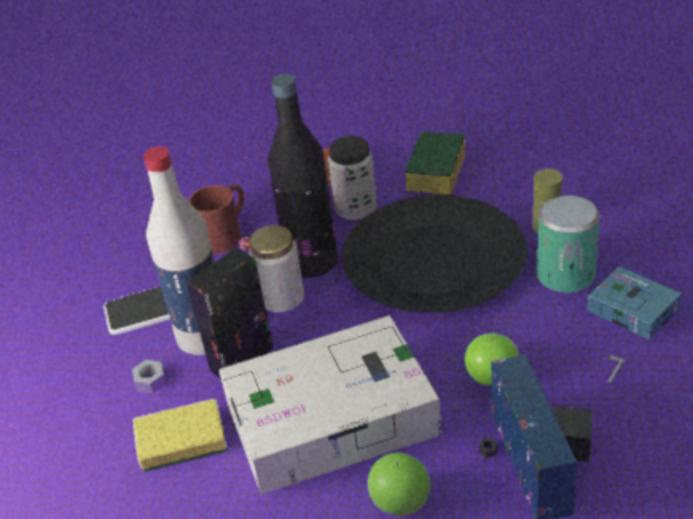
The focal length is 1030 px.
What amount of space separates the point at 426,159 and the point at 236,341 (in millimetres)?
462

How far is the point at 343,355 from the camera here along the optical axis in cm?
125.7

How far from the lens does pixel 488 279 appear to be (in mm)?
1418

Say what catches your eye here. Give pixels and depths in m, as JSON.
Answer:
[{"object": "box", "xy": [330, 403], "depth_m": 1.201}, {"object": "mug", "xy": [222, 218], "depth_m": 1.494}, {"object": "jar", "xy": [277, 268], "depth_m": 1.363}, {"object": "plate", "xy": [434, 253], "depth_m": 1.477}]

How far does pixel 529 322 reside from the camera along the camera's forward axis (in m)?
1.362

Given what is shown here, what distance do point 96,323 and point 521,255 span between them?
598 mm

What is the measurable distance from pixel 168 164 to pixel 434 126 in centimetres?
63.7

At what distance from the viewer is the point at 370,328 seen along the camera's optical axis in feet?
4.228

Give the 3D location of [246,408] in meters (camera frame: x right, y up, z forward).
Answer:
(-0.118, -0.175, 1.207)

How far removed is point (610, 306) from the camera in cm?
133.3

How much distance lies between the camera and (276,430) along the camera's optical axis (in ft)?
3.862

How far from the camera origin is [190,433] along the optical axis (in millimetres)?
1235

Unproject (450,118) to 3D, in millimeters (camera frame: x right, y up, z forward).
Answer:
(170, 234, 1740)

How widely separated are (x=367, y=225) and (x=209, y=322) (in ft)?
1.153

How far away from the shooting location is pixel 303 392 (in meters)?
1.218
